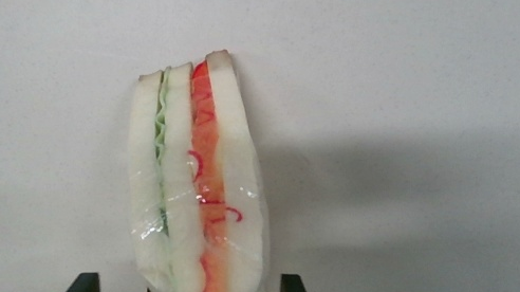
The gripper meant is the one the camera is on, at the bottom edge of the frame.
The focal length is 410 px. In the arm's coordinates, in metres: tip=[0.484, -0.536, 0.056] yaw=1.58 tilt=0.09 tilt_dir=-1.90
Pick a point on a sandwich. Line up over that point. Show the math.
Sandwich: pixel (198, 236)
Spot straight below the gripper: (192, 288)
Gap right in the picture ≈ 0.005 m
Gap up in the picture ≈ 0.027 m
Picture right, in the arm's axes = (cos(yaw), sin(yaw)) = (cos(1.58), sin(1.58)) = (-0.009, 1.000)
Picture up, in the arm's axes = (-sin(yaw), cos(yaw)) = (-1.000, -0.009)
Move = gap right × picture right + gap up × picture up = 0.005 × (-0.009, 1.000) + 0.027 × (-1.000, -0.009) = (-0.027, 0.005) m
New position = tip + move = (0.484, -0.536) + (-0.027, 0.005) = (0.457, -0.531) m
Length of the move = √((-0.027)² + 0.005²) = 0.027 m
Lined up already (within 0.02 m)? 0.027 ≥ 0.02, so no
